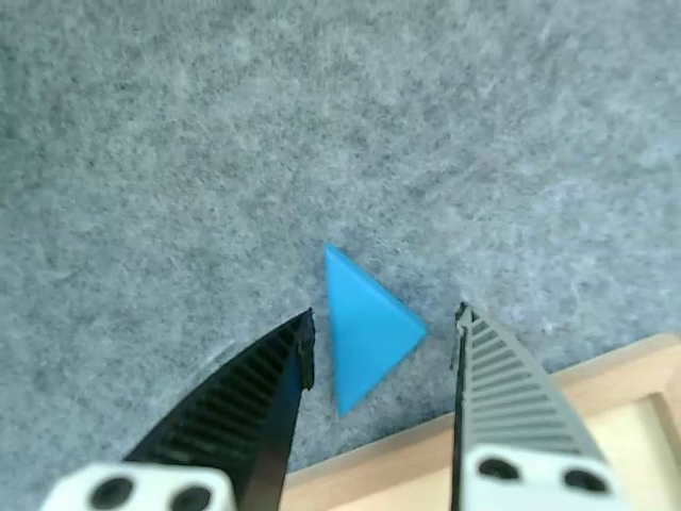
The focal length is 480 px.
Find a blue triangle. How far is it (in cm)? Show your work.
Position in the image: (359, 331)
Opposite edges: (331, 330), (423, 323)
Span in the image = sqrt((423 - 331)^2 + (330 - 323)^2) = 92 px
Real span ≈ 2.4 cm
Depth = focal length * real span / span in the image = 480 * 2.4 / 92 = 12.5 cm
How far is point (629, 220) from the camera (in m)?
0.120
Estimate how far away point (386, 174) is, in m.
0.123
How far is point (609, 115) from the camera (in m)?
0.116
